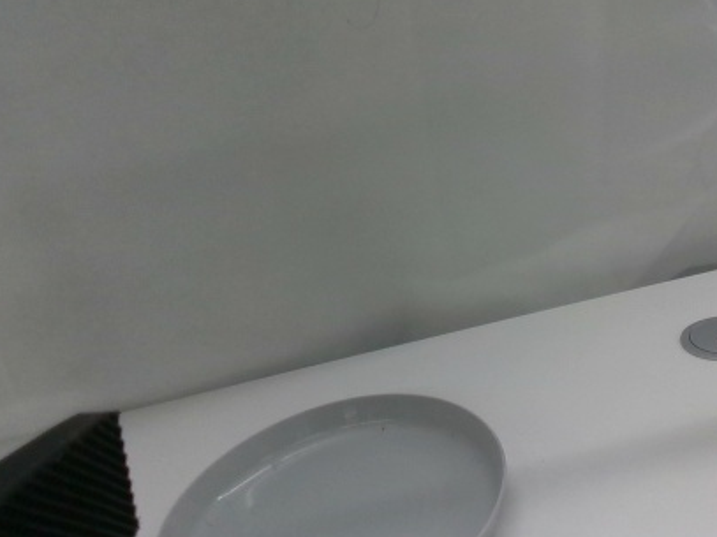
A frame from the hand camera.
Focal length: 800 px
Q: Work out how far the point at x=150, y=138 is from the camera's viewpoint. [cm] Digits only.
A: 57.2
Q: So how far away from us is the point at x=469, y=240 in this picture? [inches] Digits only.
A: 24.2
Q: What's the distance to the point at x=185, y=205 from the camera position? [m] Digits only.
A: 0.590
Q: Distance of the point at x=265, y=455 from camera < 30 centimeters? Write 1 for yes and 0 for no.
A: 0
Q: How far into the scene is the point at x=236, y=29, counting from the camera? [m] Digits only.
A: 0.547
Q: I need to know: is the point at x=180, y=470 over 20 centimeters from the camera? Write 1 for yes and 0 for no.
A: 1
